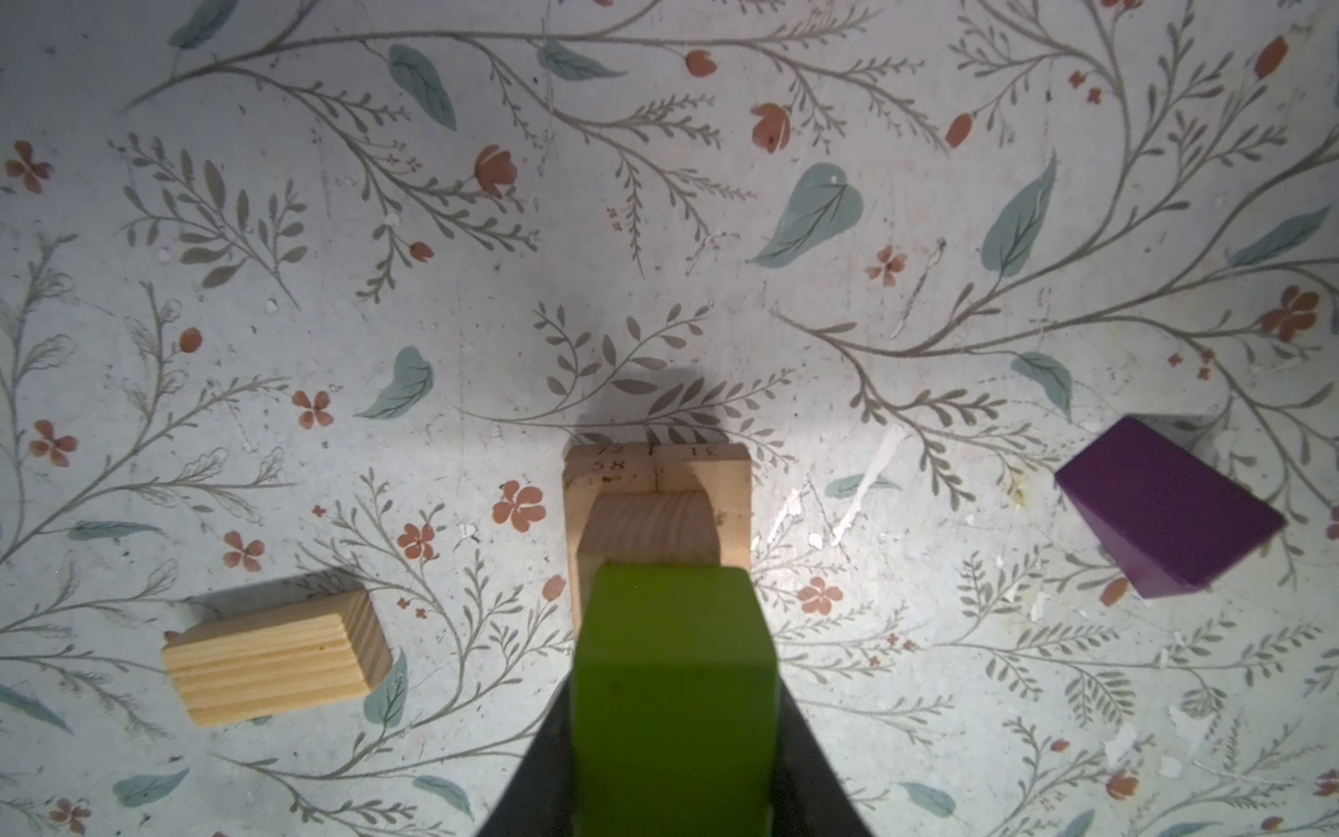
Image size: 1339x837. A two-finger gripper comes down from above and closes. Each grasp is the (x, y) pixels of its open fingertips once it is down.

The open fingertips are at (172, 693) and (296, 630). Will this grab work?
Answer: No

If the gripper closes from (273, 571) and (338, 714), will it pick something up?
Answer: Yes

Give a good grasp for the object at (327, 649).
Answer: [[259, 577], [319, 716]]

